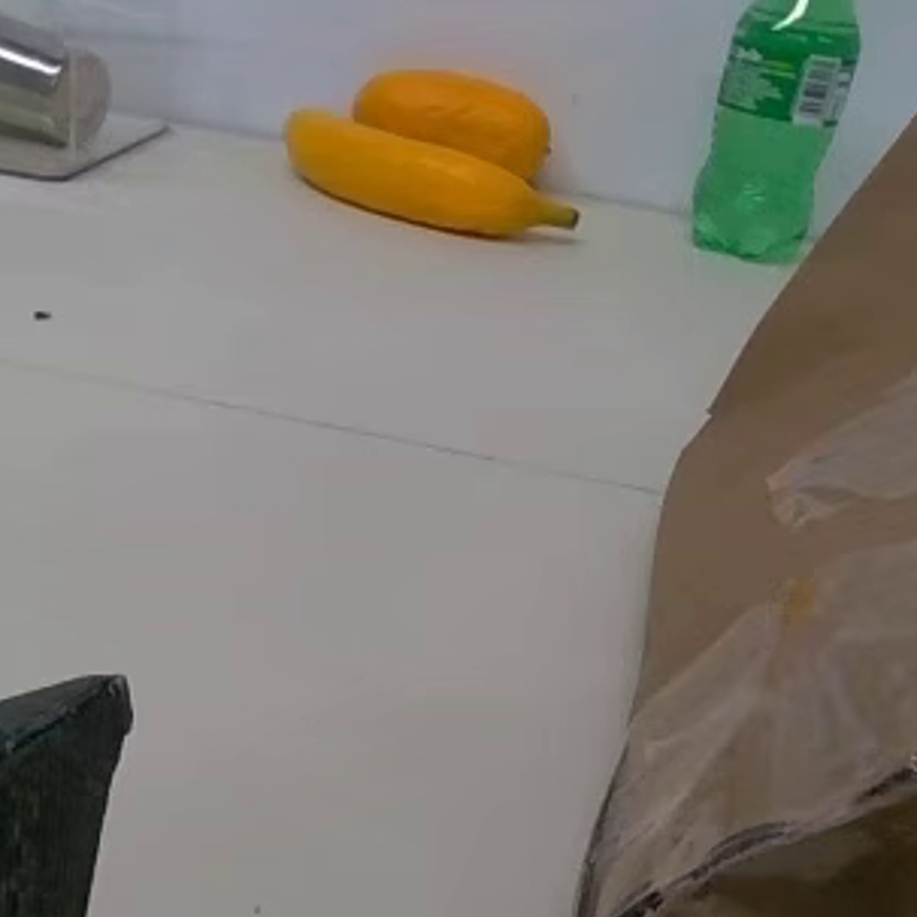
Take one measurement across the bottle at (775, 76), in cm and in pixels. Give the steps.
Actual size ≈ 6.0 cm
Opposite edges: (726, 64), (846, 94)
Size in pixels = √((846 − 726)² + (94 − 64)²) = 124 px
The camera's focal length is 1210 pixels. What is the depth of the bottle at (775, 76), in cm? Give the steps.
Depth = focal length × actual size / size in pixels = 1210 × 6.0 / 124 = 58.5 cm
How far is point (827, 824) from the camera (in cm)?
12.8
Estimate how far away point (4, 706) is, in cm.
9.1
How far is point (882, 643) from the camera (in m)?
0.138
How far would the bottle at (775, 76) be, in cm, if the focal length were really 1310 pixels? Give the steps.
Depth = focal length × actual size / size in pixels = 1310 × 6.0 / 124 = 63.4 cm
